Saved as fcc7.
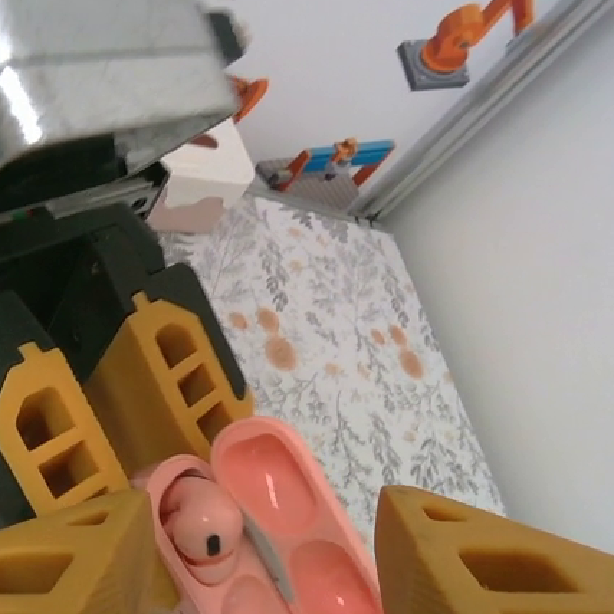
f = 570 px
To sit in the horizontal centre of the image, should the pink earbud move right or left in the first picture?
Right
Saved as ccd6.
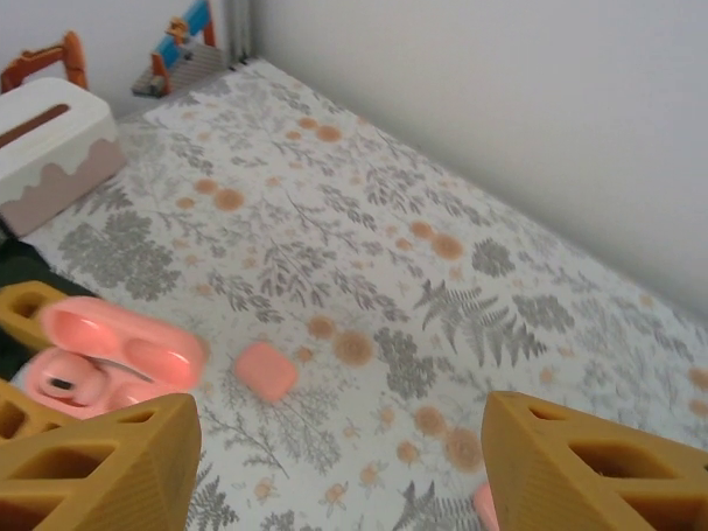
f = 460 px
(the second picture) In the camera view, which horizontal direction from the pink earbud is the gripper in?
Right
